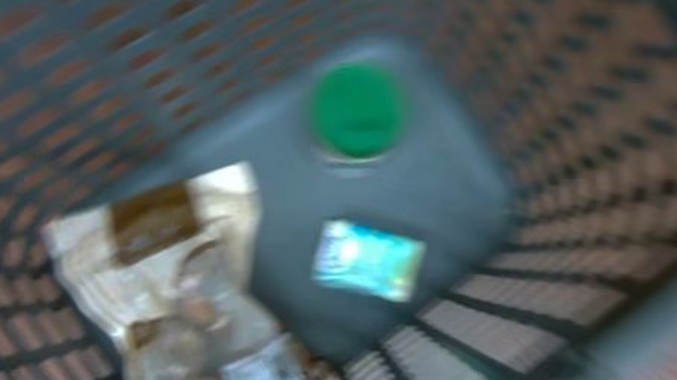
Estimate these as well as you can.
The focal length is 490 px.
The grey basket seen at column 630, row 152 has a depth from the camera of 0.29 metres.
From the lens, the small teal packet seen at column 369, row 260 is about 0.39 metres away.
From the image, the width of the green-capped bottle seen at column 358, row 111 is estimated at 0.07 metres.
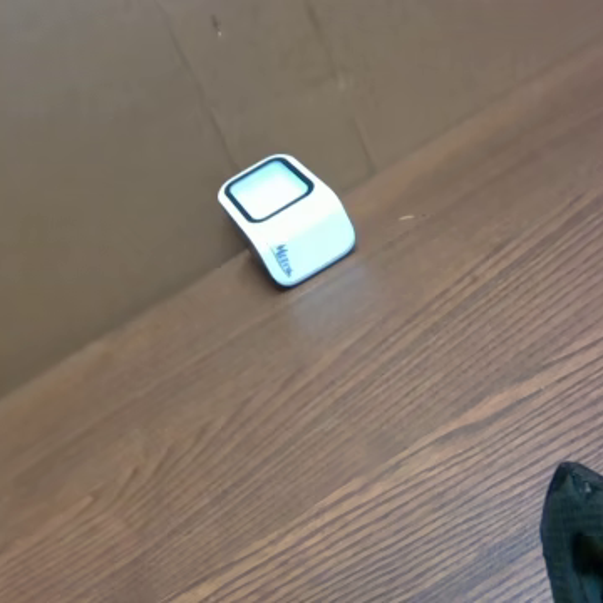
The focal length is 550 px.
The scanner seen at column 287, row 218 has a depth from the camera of 0.50 metres.
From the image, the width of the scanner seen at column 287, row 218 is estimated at 0.09 metres.
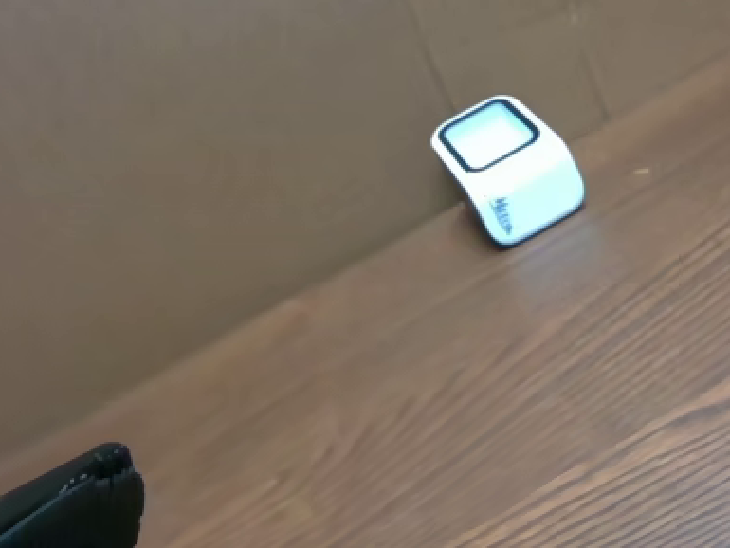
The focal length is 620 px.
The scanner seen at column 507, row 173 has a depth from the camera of 0.50 metres.
